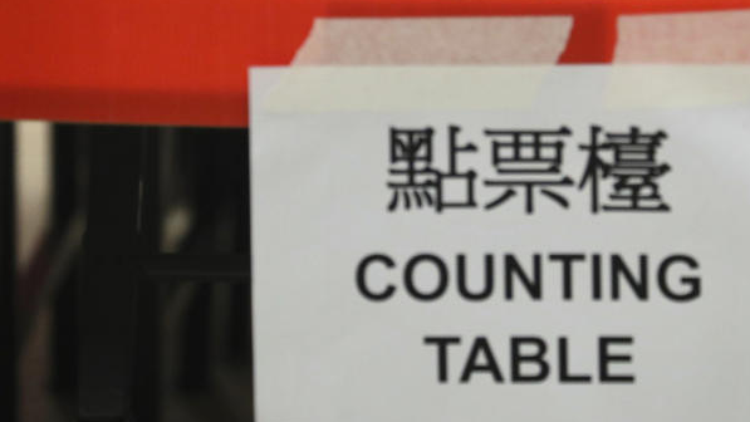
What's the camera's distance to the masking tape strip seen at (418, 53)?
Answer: About 1015 mm.
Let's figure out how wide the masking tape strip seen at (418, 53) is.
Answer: It measures about 41 mm.
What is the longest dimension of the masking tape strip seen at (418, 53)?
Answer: I'd put the masking tape strip seen at (418, 53) at 140 mm.
